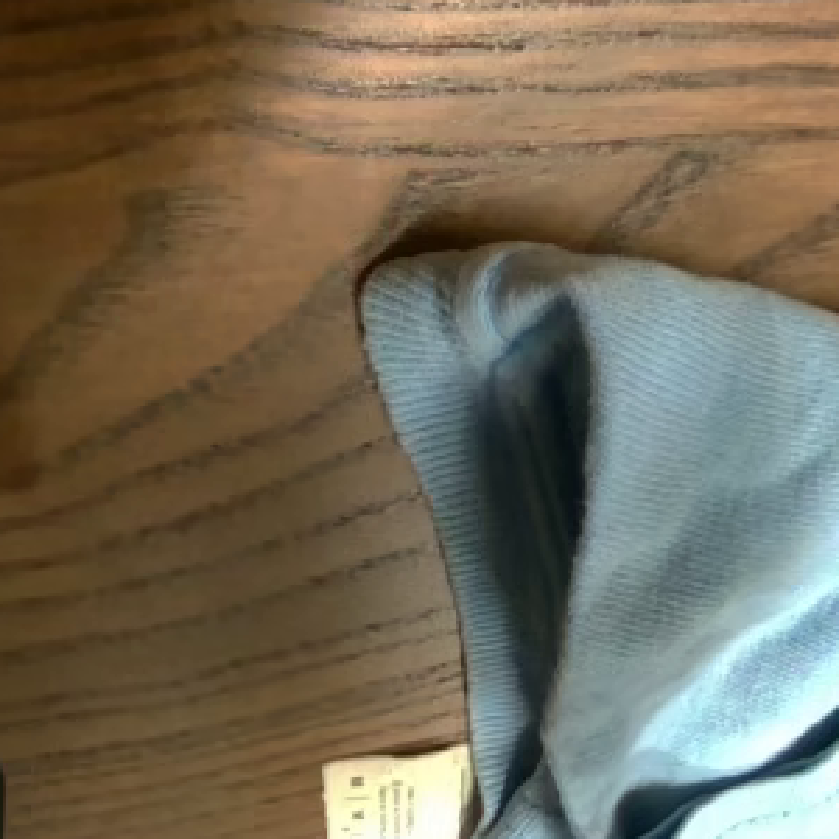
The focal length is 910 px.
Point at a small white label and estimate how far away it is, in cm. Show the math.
Location: (392, 798)
Edges: (329, 816), (468, 798)
Size in pixels = sqrt((468 - 329)**2 + (816 - 798)**2) = 140 px
Actual size ~ 2.4 cm
Depth = focal length * actual size / size in pixels = 910 * 2.4 / 140 = 15.6 cm
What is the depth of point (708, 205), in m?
0.111
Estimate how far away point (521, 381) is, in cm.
11.5
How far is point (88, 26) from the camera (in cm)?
9.1
